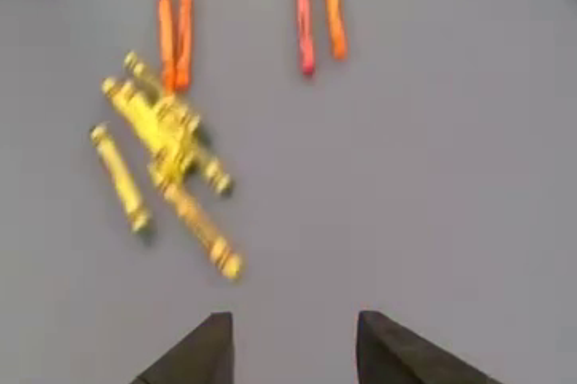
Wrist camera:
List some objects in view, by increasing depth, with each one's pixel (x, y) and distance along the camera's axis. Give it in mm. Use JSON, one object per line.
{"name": "yellow crayon", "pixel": [217, 249], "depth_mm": 295}
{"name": "yellow crayon", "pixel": [128, 193], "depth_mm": 311}
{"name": "yellow crayon", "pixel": [211, 168], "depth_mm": 314}

